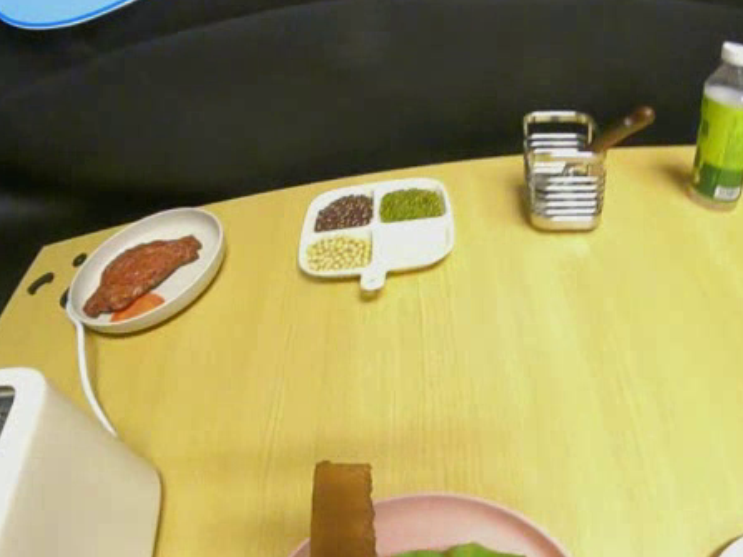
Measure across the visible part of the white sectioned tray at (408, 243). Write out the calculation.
Real span ≈ 16.3 cm
Edge pixels: (297, 246), (454, 226)
Apparent span = √((454 - 297)² + (246 - 226)²) = 158 px
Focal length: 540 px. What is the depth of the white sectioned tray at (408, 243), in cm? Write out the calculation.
Distance = focal length · real span / apparent span = 540 · 16.3 / 158 = 55.7 cm
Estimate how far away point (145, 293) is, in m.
0.58
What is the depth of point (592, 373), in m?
0.39
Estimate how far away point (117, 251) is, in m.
0.64
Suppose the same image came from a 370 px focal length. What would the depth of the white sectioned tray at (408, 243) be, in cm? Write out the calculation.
Distance = focal length · real span / apparent span = 370 · 16.3 / 158 = 38.2 cm
